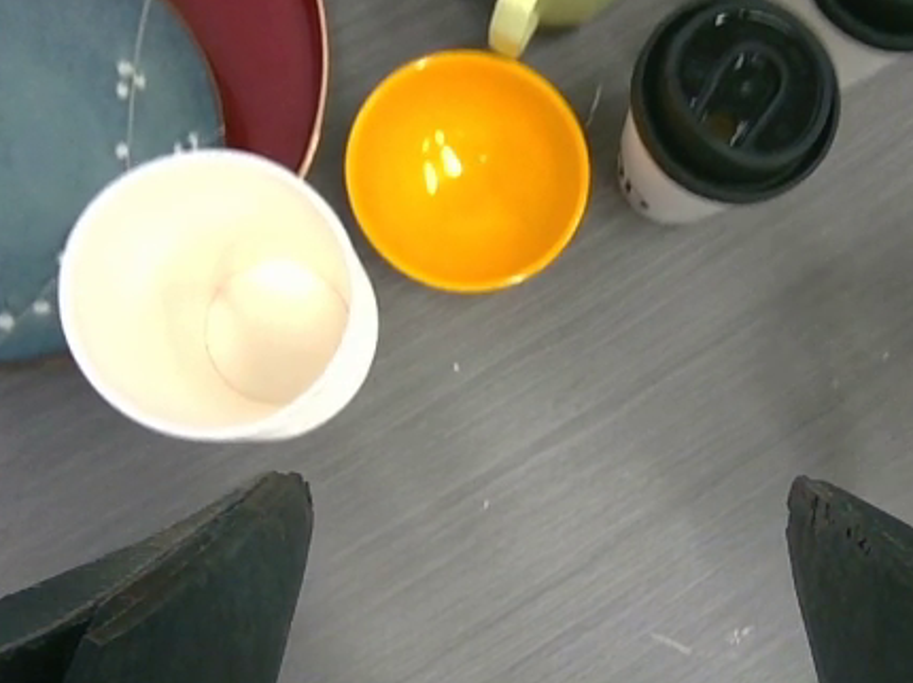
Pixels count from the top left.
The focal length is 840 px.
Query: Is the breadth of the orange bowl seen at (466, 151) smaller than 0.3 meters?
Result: Yes
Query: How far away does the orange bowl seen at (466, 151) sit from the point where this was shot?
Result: 416 millimeters
